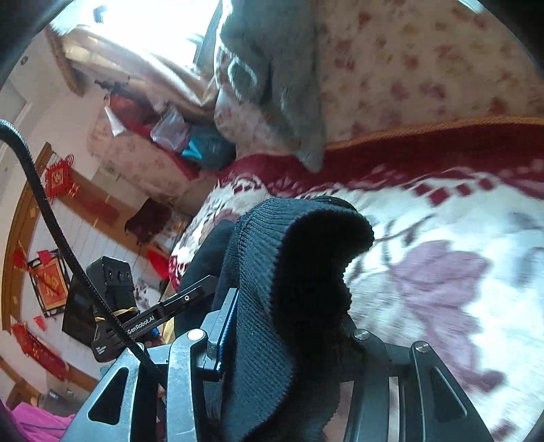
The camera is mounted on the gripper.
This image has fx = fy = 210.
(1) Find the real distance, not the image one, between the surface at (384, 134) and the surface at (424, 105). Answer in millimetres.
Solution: 95 mm
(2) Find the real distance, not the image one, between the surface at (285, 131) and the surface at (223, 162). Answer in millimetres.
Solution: 681 mm
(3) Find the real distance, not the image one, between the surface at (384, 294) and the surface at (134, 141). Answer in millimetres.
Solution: 1629 mm
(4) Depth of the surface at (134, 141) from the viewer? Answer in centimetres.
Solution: 112.1 cm
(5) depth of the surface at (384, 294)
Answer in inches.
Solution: 6.7 in
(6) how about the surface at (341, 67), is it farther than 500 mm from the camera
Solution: No
